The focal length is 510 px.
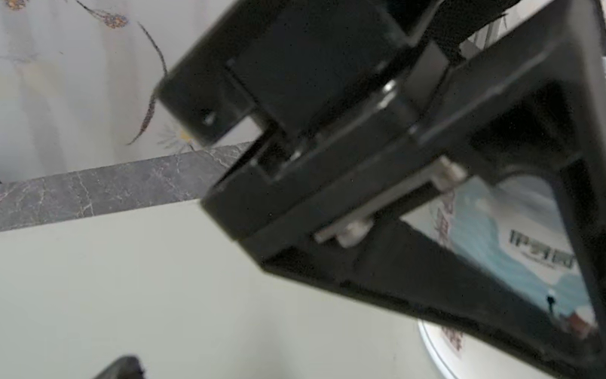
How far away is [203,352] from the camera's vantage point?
0.148 meters

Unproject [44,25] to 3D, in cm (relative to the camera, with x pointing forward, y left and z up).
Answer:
(65.0, 29.8, 18.8)

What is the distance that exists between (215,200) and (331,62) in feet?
0.103

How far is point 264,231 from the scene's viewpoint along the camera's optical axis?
92mm

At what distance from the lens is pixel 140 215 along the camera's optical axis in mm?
180

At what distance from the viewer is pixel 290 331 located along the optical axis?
152 millimetres

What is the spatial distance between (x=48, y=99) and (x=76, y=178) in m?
0.100

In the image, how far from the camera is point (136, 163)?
75.7cm

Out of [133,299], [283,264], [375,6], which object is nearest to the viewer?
[375,6]

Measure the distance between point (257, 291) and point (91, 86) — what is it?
2.066 feet

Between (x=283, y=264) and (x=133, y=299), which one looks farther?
(x=133, y=299)

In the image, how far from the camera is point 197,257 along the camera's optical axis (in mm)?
169

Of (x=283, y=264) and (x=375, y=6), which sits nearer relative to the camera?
(x=375, y=6)

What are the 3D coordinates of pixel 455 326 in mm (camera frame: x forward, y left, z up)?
(101, -30, -24)

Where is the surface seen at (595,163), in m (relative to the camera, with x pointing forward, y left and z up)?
(0.064, -0.040, 0.003)

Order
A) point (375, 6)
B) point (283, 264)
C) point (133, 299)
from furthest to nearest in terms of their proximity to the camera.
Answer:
1. point (133, 299)
2. point (283, 264)
3. point (375, 6)

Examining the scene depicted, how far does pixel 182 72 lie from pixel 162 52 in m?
0.660

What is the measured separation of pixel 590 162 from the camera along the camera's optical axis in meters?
0.065

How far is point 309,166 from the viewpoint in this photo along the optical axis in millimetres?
81

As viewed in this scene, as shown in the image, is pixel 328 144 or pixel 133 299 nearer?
pixel 328 144

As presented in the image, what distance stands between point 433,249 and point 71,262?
0.113 meters

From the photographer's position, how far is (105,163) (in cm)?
79.3

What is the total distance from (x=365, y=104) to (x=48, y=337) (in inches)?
4.48
